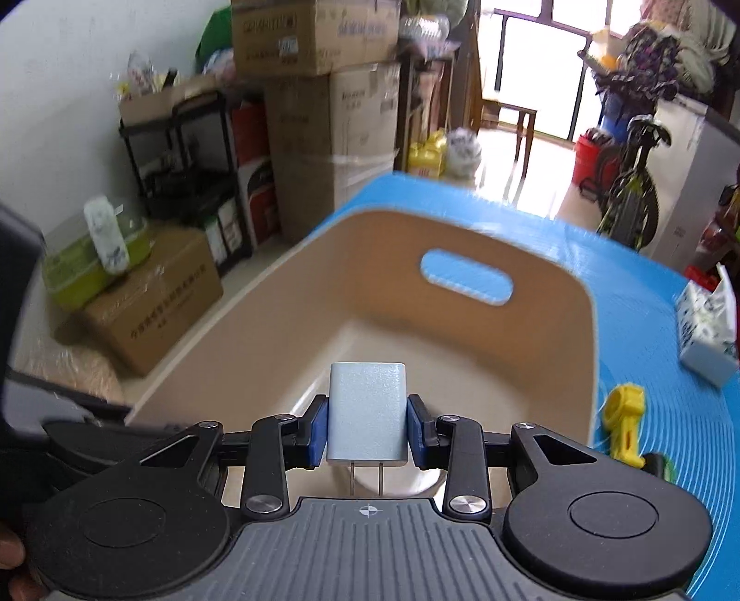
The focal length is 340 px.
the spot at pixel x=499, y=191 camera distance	63.4 inches.
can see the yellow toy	YES.
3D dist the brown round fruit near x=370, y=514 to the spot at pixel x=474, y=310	Not in frame.
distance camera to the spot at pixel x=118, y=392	27.6 inches.
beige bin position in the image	x=546, y=342
